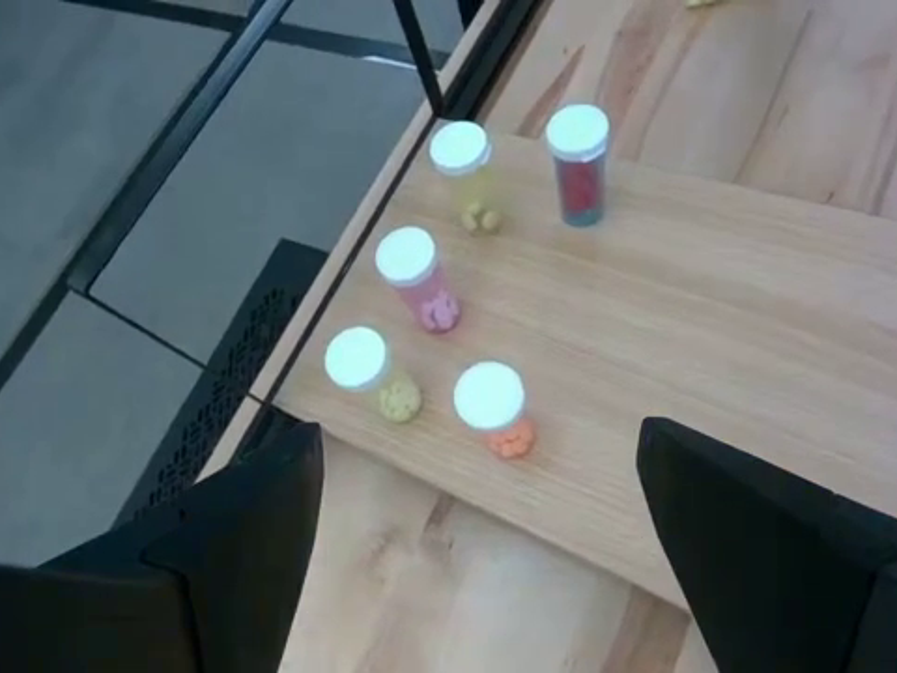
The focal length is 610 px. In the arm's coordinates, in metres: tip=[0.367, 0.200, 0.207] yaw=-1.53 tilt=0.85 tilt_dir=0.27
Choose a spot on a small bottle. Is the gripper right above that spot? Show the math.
Small bottle: pixel (406, 262)
Where the gripper would land: (558, 575)
Gap right in the picture ≈ -0.043 m
Gap up in the picture ≈ 0.114 m
Picture right, in the arm's axes = (cos(yaw), sin(yaw)) = (cos(-1.53), sin(-1.53)) = (0.041, -0.999)
Picture up, in the arm's axes = (-sin(yaw), cos(yaw)) = (0.999, 0.041)
Move = gap right × picture right + gap up × picture up = -0.043 × (0.041, -0.999) + 0.114 × (0.999, 0.041) = (0.112, 0.048) m
Target = tip + move = (0.367, 0.200) + (0.112, 0.048) = (0.479, 0.248) m
Distance to move = √(0.112² + 0.048²) = 0.122 m
Lined up (within 0.02 m)? 0.122 ≥ 0.02, so no
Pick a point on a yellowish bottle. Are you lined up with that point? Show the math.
Yellowish bottle: pixel (460, 146)
Where the gripper would land: (558, 575)
Gap right in the picture ≈ -0.018 m
Gap up in the picture ≈ 0.172 m
Picture right, in the arm's axes = (cos(yaw), sin(yaw)) = (cos(-1.53), sin(-1.53)) = (0.041, -0.999)
Picture up, in the arm's axes = (-sin(yaw), cos(yaw)) = (0.999, 0.041)
Move = gap right × picture right + gap up × picture up = -0.018 × (0.041, -0.999) + 0.172 × (0.999, 0.041) = (0.171, 0.025) m
Target = tip + move = (0.367, 0.200) + (0.171, 0.025) = (0.538, 0.225) m
Distance to move = √(0.171² + 0.025²) = 0.173 m
Lined up (within 0.02 m)? 0.173 ≥ 0.02, so no
